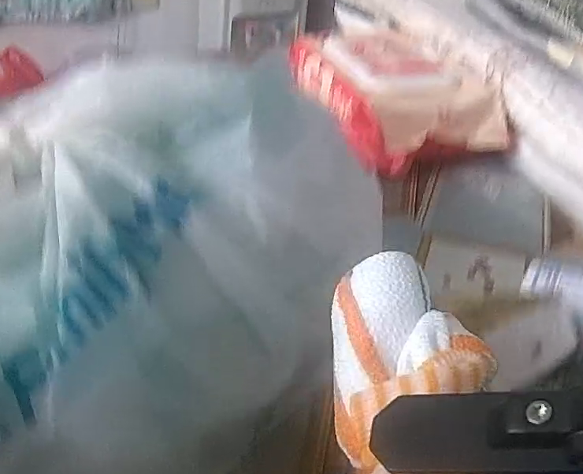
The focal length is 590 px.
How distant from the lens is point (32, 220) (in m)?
0.19

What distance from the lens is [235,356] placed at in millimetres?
198

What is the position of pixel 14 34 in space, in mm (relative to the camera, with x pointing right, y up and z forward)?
(-851, 626, 1587)

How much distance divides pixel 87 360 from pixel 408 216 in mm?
235

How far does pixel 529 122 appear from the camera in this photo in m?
0.39

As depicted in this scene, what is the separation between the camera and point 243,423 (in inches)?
7.90

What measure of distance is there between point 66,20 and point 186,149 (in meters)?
1.67

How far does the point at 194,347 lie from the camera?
18.8cm

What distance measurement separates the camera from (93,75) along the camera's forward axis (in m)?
0.24

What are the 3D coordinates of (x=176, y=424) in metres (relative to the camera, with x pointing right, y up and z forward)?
(-0.037, -0.056, 0.178)

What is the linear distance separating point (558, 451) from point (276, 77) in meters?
0.20

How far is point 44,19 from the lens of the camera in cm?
160.0

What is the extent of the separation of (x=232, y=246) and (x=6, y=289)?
78 mm

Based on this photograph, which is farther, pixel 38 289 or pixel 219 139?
pixel 219 139

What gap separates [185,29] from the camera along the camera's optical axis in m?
1.78

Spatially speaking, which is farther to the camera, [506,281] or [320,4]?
[320,4]

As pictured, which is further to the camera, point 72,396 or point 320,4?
point 320,4

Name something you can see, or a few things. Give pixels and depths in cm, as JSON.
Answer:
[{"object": "pale plastic bag", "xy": [106, 293], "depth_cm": 17.7}]
